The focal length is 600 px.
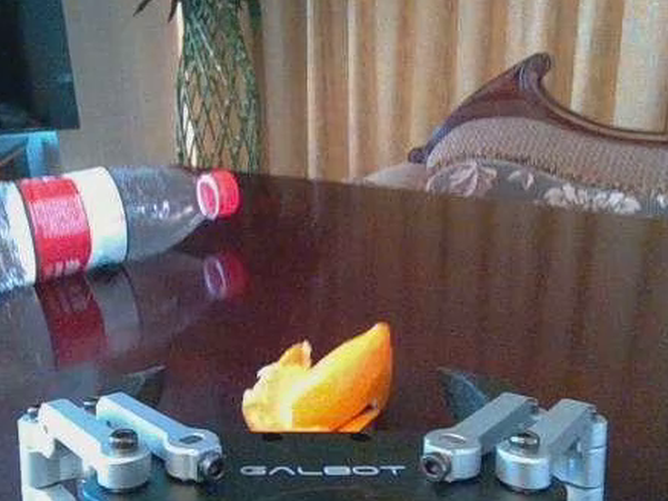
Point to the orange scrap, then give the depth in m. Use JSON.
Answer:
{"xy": [324, 387], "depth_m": 0.195}

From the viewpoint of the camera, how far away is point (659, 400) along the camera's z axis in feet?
0.754

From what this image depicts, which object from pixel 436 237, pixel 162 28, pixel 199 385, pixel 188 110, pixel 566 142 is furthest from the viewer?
pixel 162 28

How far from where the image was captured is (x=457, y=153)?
164.9cm

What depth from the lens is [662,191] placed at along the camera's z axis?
134.3 cm

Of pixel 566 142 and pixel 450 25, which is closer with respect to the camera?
pixel 566 142

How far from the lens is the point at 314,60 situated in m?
2.491

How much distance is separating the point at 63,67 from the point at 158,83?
69.8 cm

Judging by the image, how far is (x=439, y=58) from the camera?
89.26 inches

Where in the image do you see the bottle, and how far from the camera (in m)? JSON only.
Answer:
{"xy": [52, 228], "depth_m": 0.323}

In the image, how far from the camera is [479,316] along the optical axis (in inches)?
11.70

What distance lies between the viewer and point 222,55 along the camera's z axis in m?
2.005

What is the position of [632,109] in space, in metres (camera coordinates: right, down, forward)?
(0.932, -0.446, 1.968)

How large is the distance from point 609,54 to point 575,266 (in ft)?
6.175

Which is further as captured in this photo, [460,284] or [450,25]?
[450,25]

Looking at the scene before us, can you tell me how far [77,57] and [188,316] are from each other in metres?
2.474

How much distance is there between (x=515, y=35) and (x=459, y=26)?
0.672ft

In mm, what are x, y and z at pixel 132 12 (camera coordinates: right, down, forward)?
(-892, -1056, 2557)

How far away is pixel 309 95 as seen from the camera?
2531 millimetres
